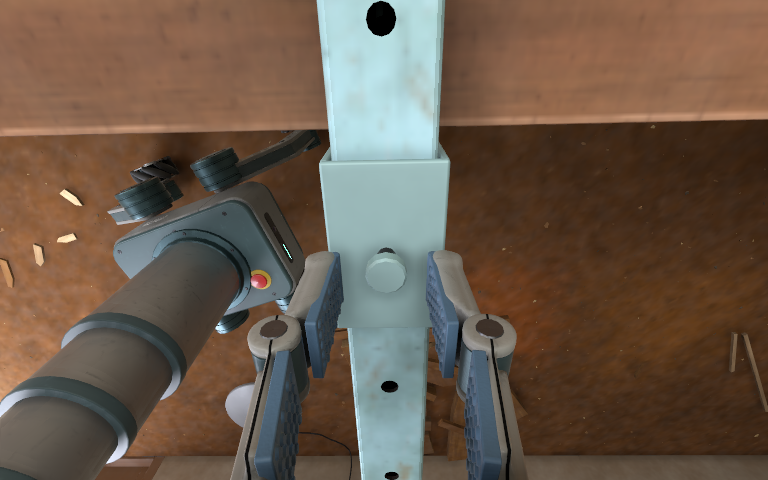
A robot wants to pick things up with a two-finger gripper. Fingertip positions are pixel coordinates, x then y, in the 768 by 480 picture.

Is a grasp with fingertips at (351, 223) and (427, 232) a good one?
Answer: No

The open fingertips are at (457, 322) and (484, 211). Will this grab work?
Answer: No

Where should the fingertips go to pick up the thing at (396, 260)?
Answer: [[343, 258], [429, 259]]

